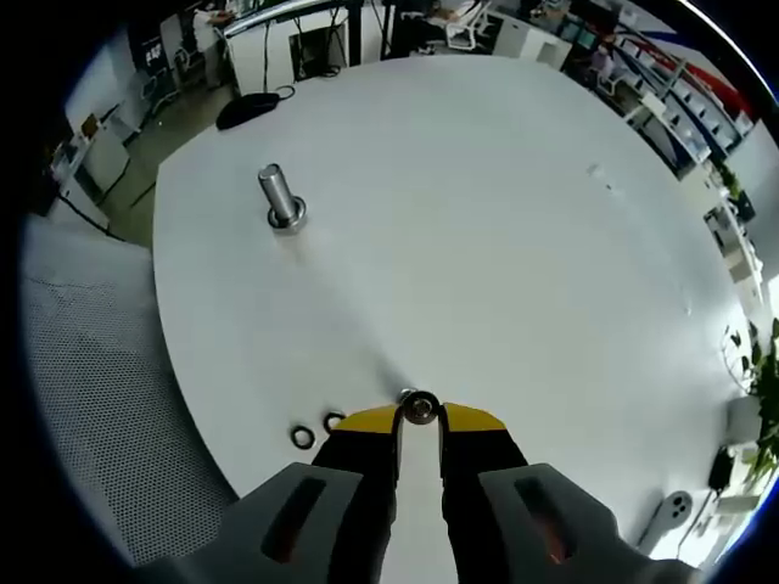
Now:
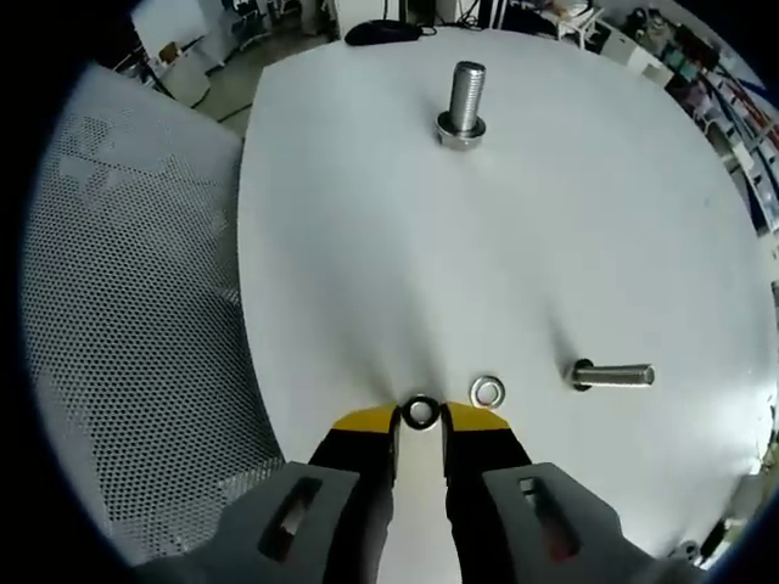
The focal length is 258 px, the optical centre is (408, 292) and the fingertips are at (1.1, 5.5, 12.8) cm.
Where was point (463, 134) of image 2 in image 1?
[288, 221]
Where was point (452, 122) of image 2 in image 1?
[277, 214]
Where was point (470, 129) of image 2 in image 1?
[293, 215]
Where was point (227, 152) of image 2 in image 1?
[141, 264]
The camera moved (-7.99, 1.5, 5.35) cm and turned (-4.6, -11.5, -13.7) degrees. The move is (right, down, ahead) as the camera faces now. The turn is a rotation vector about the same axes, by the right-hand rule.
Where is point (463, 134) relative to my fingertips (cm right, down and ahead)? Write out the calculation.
Match in image 1: (288, 221)
Lens distortion: too large to triangulate
Depth ≈ 15.1 cm
Right of the camera ≈ 3.7 cm
Down from the camera ≈ -10.9 cm
Offset = (right, down, depth) - fingertips = (3.7, -10.9, 15.1) - (1.1, 5.5, 12.8) = (2.6, -16.4, 2.3) cm
If I closed now, would that point be between the fingertips? no
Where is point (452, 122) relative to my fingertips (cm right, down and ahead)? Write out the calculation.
Match in image 1: (277, 214)
Lens distortion: too large to triangulate
Depth ≈ 14.7 cm
Right of the camera ≈ 3.0 cm
Down from the camera ≈ -11.7 cm
Offset = (right, down, depth) - fingertips = (3.0, -11.7, 14.7) - (1.1, 5.5, 12.8) = (1.9, -17.2, 1.9) cm
If I closed now, would that point be between the fingertips? no
